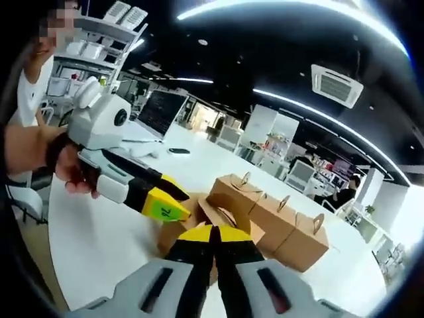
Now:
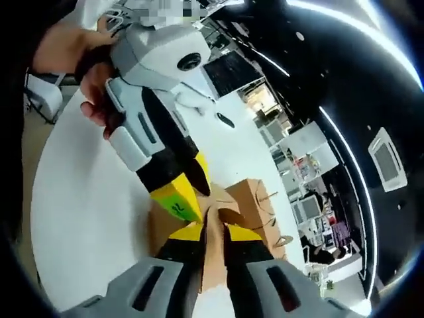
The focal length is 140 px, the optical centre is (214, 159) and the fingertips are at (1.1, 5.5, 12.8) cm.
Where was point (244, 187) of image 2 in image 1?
[219, 185]
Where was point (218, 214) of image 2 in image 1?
[208, 203]
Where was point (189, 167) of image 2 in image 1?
[160, 184]
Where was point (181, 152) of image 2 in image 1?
[148, 177]
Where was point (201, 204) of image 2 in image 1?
[184, 206]
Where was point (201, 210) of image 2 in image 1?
[187, 209]
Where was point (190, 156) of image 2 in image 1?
[156, 177]
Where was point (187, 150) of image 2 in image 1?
[152, 175]
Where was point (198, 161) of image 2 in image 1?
[165, 179]
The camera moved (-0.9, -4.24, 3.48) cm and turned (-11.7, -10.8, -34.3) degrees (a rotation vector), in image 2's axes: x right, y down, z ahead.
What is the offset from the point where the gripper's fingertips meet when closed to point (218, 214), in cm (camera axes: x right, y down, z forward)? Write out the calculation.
Match in image 1: (208, 203)
Lens distortion: small
With the camera's turn undone = (208, 203) rotated by (11.7, 10.8, 34.3) degrees = (218, 172)
Parallax in y = 172 - 214 = -42 px
Pixels from centre = 172 - 159 = 13 px
Depth = (focal length * move down - pixels from centre * move ahead) / parallax = (140 * (-4.24) - 13 * 3.48) / (-42) = (-593.6 - 45.24) / (-42) = -638.84 / (-42) = 15.2 cm
Right of the camera: about 0.5 cm
Down from the camera: about 6.2 cm
From the fingertips = (right, down, depth) - fingertips = (0.5, 6.2, 15.2) - (1.1, 5.5, 12.8) = (-0.6, 0.7, 2.4) cm
Between the fingers? no
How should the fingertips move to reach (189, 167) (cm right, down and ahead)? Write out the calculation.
Match in image 1: (160, 184)
Lens distortion: small
With the camera's turn undone = (160, 184) rotated by (11.7, 10.8, 34.3) degrees = (191, 131)
Parallax in y = 131 - 167 = -36 px
Pixels from centre = 131 - 159 = -28 px
Depth = (focal length * move down - pixels from centre * move ahead) / parallax = (140 * (-4.24) - (-28) * 3.48) / (-36) = (-593.6 - (-97.44)) / (-36) = -496.16 / (-36) = 13.8 cm
Right of the camera = (x - centre x) * depth / focal length = (189 - 214) * 13.8 / 140 = -2.5 cm
Down from the camera = (y - centre y) * depth / focal length = (167 - 159) * 13.8 / 140 = 0.8 cm
From the fingertips = (right, down, depth) - fingertips = (-2.5, 0.8, 13.8) - (1.1, 5.5, 12.8) = (-3.6, -4.7, 1.0) cm
Between the fingers? no
